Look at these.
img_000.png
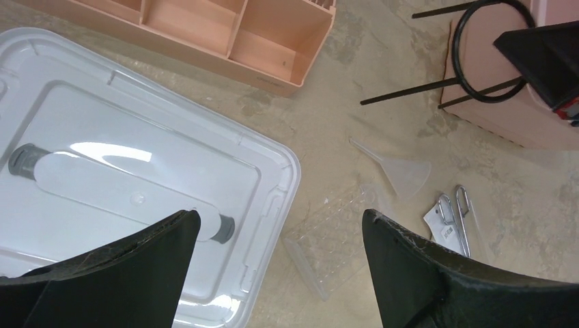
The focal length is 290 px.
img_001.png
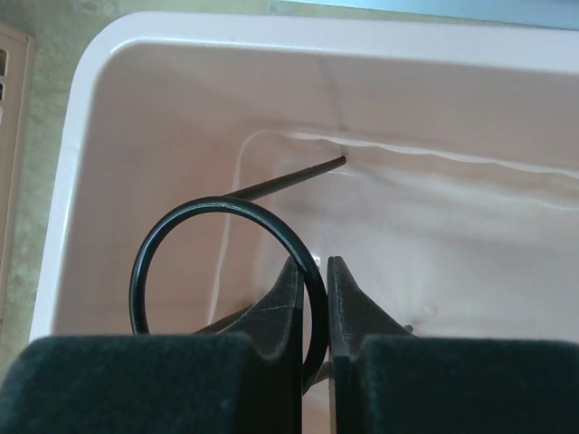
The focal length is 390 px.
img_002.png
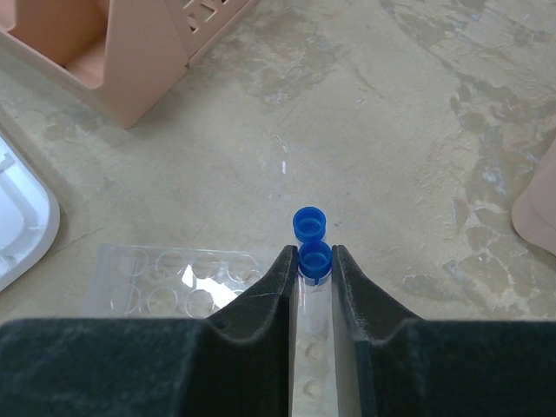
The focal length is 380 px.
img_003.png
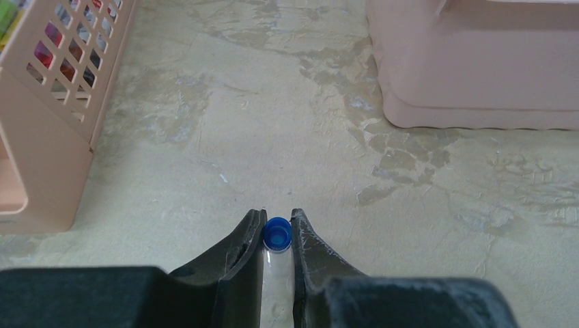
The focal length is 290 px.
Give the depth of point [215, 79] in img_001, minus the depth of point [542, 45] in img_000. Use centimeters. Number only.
-6.2
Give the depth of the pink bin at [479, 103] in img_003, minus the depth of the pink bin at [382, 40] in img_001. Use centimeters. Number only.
10.0
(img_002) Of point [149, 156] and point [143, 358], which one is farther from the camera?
point [149, 156]
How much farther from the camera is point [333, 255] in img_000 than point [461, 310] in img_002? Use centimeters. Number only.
15.9
